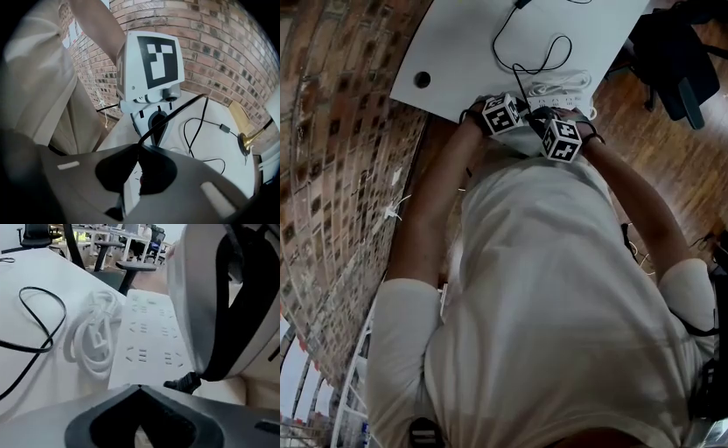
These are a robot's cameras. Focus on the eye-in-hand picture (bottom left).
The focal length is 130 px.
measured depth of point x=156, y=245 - 328 cm
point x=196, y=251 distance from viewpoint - 7 cm
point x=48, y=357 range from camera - 13 cm
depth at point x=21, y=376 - 11 cm
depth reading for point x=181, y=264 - 7 cm
